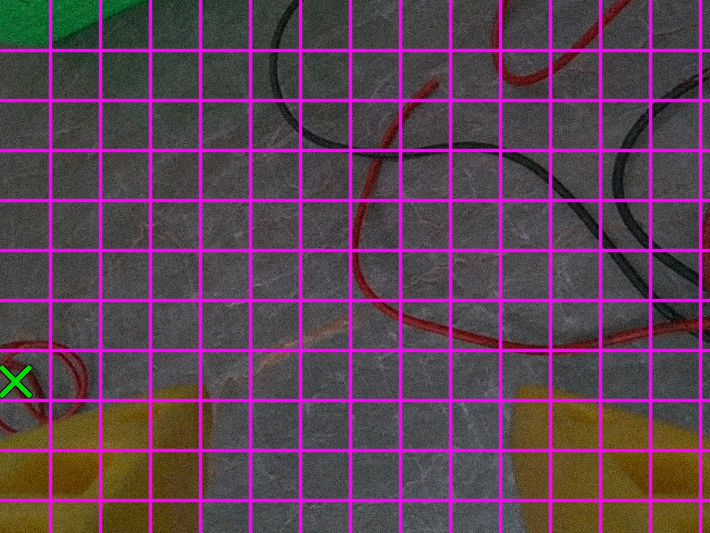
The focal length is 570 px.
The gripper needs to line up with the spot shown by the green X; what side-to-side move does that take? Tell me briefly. 19.9 cm left, more or less.
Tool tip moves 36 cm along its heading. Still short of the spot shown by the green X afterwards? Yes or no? No.
